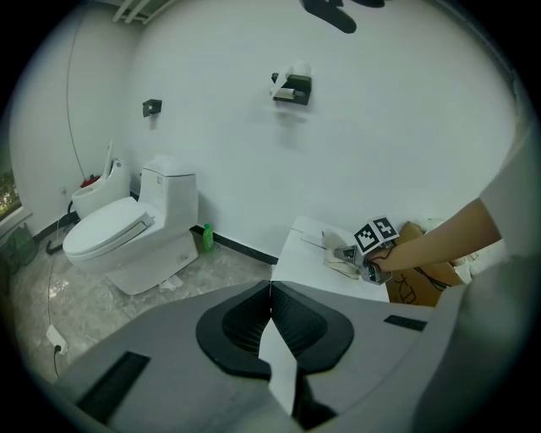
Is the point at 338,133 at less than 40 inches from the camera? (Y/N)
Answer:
Y
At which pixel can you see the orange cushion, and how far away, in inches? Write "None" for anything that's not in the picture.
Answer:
None
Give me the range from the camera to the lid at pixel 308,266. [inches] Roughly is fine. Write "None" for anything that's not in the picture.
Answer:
14 inches
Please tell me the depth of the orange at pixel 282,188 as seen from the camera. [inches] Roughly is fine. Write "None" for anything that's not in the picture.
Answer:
None
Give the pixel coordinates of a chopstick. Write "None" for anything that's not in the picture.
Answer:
None
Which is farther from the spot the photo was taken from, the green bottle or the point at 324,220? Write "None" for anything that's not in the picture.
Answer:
the green bottle
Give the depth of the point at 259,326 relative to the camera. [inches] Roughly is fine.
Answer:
3 inches
